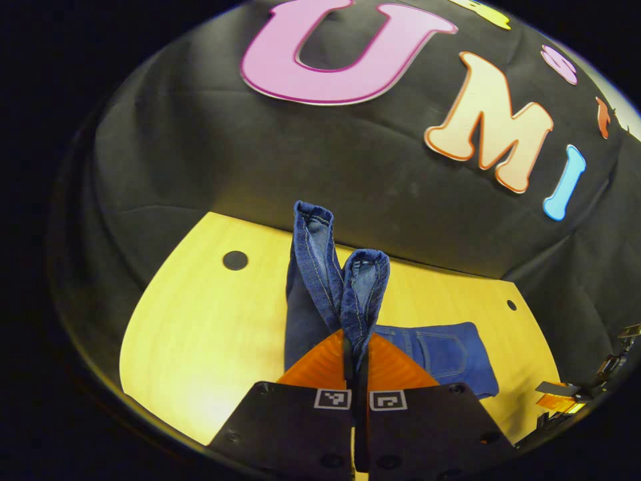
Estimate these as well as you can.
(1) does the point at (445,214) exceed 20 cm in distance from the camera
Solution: yes
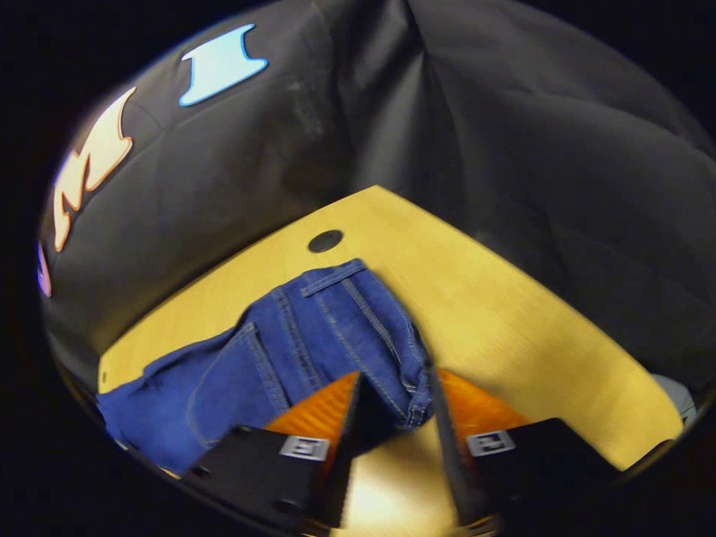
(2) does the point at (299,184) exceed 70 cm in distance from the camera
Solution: no
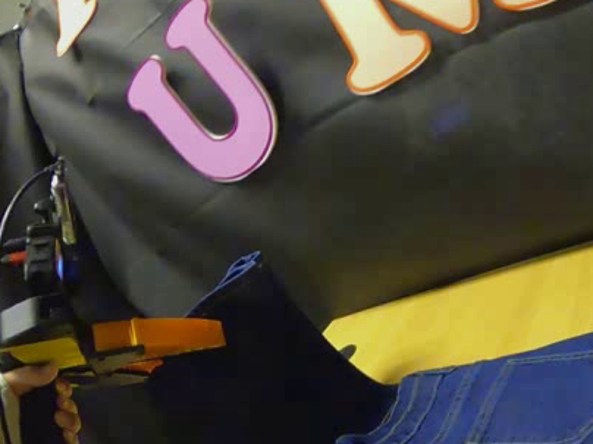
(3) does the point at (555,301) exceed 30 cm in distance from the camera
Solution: yes
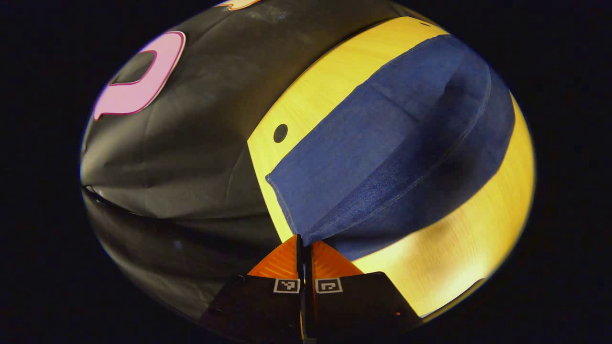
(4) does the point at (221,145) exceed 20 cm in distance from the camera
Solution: yes
